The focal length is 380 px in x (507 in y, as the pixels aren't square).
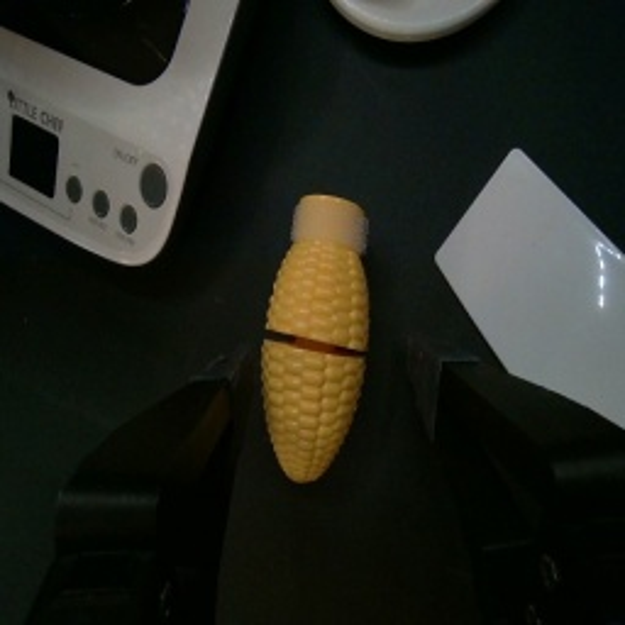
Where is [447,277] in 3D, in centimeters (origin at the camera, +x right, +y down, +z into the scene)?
(5.5, -1.1, 15.6)

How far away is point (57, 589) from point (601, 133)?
0.643ft

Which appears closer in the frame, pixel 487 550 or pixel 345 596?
pixel 487 550

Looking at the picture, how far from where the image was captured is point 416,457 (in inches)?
6.06

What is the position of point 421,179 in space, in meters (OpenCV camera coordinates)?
(0.046, -0.042, 0.161)

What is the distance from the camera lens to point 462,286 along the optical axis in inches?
6.06

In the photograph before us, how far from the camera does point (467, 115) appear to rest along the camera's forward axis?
15.8 centimetres

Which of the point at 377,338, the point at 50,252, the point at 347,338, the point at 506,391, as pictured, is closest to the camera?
the point at 506,391

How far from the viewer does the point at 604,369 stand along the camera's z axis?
0.457 ft

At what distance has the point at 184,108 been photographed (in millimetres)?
150

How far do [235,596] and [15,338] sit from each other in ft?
0.52

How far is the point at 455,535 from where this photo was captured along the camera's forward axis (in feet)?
0.49

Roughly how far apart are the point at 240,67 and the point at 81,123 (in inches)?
2.90

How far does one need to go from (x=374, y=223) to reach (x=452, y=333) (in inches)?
1.85

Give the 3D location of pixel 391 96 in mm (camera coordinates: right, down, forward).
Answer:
(35, -71, 167)

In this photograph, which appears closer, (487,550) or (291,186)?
(487,550)

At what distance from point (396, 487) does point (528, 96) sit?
130 millimetres

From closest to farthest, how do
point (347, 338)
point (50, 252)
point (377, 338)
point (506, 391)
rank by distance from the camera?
point (506, 391) → point (347, 338) → point (377, 338) → point (50, 252)

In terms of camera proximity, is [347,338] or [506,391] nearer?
[506,391]

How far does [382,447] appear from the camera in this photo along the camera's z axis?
0.516 ft

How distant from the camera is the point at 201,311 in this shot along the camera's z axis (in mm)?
181

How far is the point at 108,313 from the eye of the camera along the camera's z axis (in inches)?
7.63

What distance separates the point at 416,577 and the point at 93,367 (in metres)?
0.17
